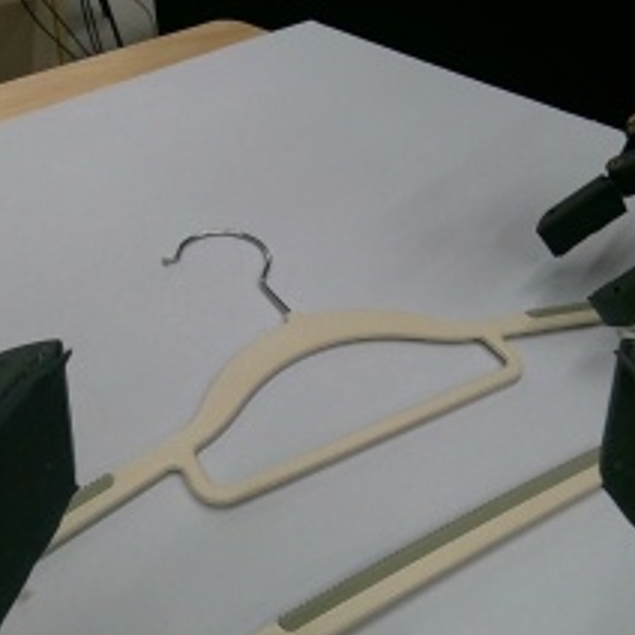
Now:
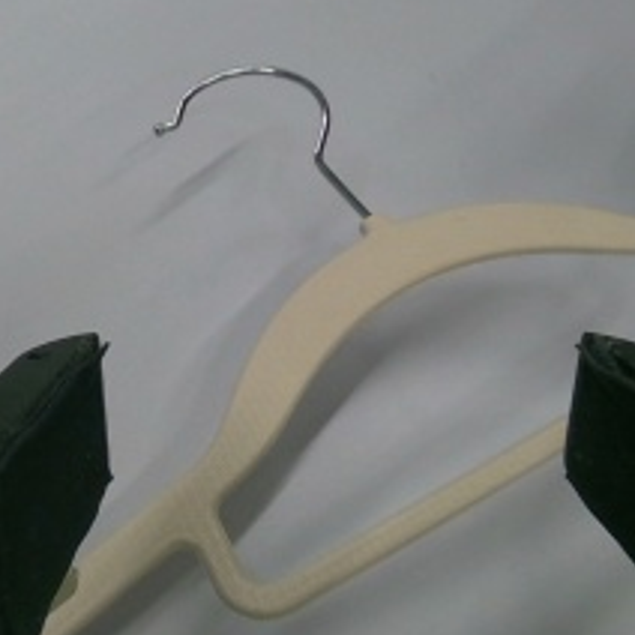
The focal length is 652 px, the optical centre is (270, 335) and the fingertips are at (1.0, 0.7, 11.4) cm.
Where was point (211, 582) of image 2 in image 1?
[188, 488]
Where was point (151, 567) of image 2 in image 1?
[153, 480]
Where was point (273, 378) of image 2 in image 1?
[227, 392]
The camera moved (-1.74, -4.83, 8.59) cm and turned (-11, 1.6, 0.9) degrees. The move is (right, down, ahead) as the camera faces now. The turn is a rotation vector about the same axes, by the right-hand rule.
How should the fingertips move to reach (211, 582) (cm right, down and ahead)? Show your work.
Same point in image 1: (188, 488)
Lens distortion: small
With the camera's turn undone = (188, 488) rotated by (11, -1.6, -0.9) degrees = (173, 362)
Shift in y = 362 − 582 = -220 px
Pixels from centre = 362 − 335 = 27 px
Depth = (focal length × move down − pixels from centre × move ahead) ÷ shift = (652 × (-4.83) − 27 × 8.59) ÷ (-220) = (-3149.16 − 231.93) ÷ (-220) = -3381.09 ÷ (-220) = 15.4 cm
Right of the camera = (x − centre x) × depth ÷ focal length = (211 − 270) × 15.4 ÷ 652 = -1.4 cm
Down from the camera = (y − centre y) × depth ÷ focal length = (582 − 335) × 15.4 ÷ 652 = 5.8 cm
From the fingertips = (right, down, depth) − fingertips = (-1.4, 5.8, 15.4) − (1.0, 0.7, 11.4) = (-2.4, 5.1, 4.0) cm
Between the fingers? no
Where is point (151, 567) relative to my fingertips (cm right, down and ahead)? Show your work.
Same point in image 1: (153, 480)
Lens distortion: small
With the camera's turn undone = (153, 480) rotated by (11, -1.6, -0.9) degrees = (138, 355)
Shift in y = 355 − 567 = -212 px
Pixels from centre = 355 − 335 = 20 px
Depth = (focal length × move down − pixels from centre × move ahead) ÷ shift = (652 × (-4.83) − 20 × 8.59) ÷ (-212) = (-3149.16 − 171.8) ÷ (-212) = -3320.96 ÷ (-212) = 15.7 cm
Right of the camera = (x − centre x) × depth ÷ focal length = (151 − 270) × 15.7 ÷ 652 = -2.9 cm
Down from the camera = (y − centre y) × depth ÷ focal length = (567 − 335) × 15.7 ÷ 652 = 5.6 cm
From the fingertips = (right, down, depth) − fingertips = (-2.9, 5.6, 15.7) − (1.0, 0.7, 11.4) = (-3.9, 4.9, 4.3) cm
Between the fingers? no
